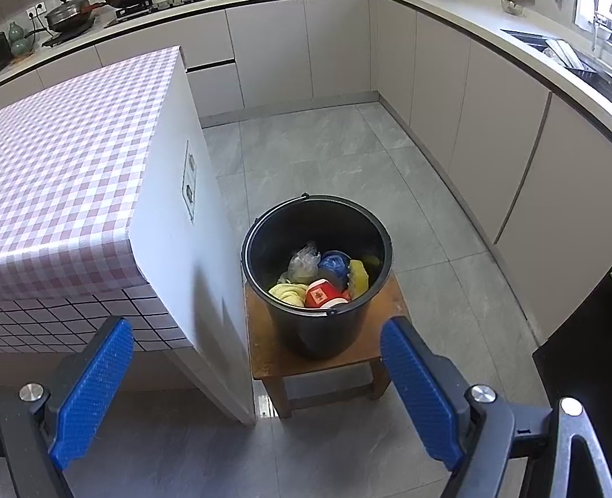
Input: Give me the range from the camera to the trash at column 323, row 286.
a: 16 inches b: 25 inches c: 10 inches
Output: b
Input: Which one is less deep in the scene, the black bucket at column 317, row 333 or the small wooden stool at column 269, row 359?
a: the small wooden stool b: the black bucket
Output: b
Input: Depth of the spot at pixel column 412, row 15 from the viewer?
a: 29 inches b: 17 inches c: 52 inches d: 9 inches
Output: c
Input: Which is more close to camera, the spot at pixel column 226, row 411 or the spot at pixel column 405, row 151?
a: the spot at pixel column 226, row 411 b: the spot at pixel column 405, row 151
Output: a
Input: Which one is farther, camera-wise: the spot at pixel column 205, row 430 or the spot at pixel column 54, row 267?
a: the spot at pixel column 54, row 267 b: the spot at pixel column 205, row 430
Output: b
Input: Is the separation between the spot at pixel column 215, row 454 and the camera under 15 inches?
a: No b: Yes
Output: a
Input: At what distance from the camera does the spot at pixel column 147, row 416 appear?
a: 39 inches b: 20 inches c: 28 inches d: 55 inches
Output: a
